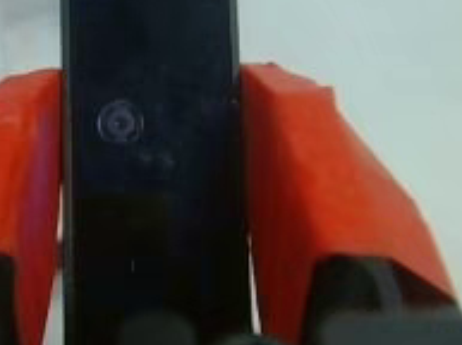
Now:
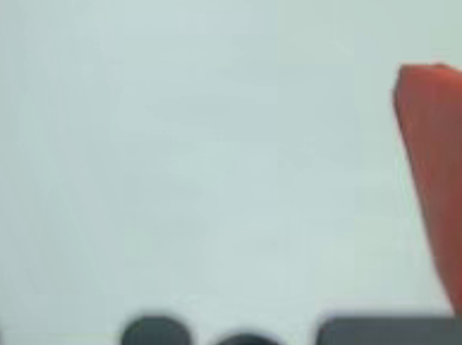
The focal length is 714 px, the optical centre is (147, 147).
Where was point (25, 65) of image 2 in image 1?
out of view
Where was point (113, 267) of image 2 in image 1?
[359, 57]
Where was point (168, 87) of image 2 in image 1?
out of view
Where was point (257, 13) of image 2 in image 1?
out of view
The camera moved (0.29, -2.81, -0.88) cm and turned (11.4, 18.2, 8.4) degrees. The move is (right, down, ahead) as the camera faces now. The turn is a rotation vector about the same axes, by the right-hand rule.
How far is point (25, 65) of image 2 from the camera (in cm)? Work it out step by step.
Same point in image 1: out of view, so can't triangulate
Depth by eye ≈ 31.5 cm
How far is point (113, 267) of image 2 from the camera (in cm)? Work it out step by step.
Same point in image 1: (359, 57)
Lens distortion: small
Corrected for the turn = (359, 57) rotated by (-11.4, -18.2, -8.4) degrees = (121, 189)
Disparity in y = 189 - 267 = -78 px
Pixels from centre = 189 - 147 = 42 px
Depth = (focal length · move down - pixels from centre · move ahead) / disparity = (714 · (-2.81) - 42 · (-0.88)) / (-78) = (-2006.34 - (-36.96)) / (-78) = -1969.38 / (-78) = 25.2 cm
